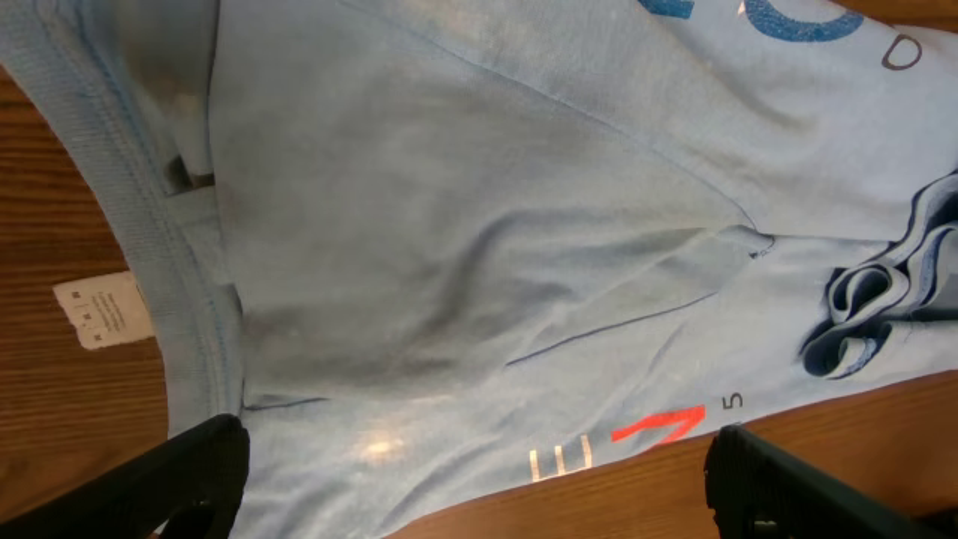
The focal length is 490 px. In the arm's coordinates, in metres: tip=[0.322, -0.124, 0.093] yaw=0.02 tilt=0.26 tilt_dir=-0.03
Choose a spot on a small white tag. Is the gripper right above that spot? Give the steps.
Small white tag: pixel (101, 300)
Where the gripper would land: (411, 244)
Offset right in the image ≈ -0.106 m
Offset up in the image ≈ -0.010 m
Image right, in the arm's axes = (cos(yaw), sin(yaw)) = (cos(0.02), sin(0.02)) = (1.000, 0.020)
Image up, in the arm's axes = (-sin(yaw), cos(yaw)) = (-0.020, 1.000)
Move = offset right × image right + offset up × image up = -0.106 × (1.000, 0.020) + (-0.010) × (-0.020, 1.000) = (-0.106, -0.012) m
Target = tip + move = (0.322, -0.124) + (-0.106, -0.012) = (0.216, -0.136) m
Distance to move = √((-0.106)² + (-0.012)²) = 0.107 m
Lined up (within 0.02 m)? 0.107 ≥ 0.02, so no
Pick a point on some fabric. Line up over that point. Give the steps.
Fabric: pixel (487, 279)
Where the gripper would land: (411, 244)
Offset right in the image ≈ 0.029 m
Offset up in the image ≈ -0.017 m
Image right, in the arm's axes = (cos(yaw), sin(yaw)) = (cos(0.02), sin(0.02)) = (1.000, 0.020)
Image up, in the arm's axes = (-sin(yaw), cos(yaw)) = (-0.020, 1.000)
Move = offset right × image right + offset up × image up = 0.029 × (1.000, 0.020) + (-0.017) × (-0.020, 1.000) = (0.029, -0.016) m
Target = tip + move = (0.322, -0.124) + (0.029, -0.016) = (0.351, -0.140) m
Distance to move = √(0.029² + (-0.016)²) = 0.033 m
Lined up before moving (within 0.02 m)? 0.033 ≥ 0.02, so no
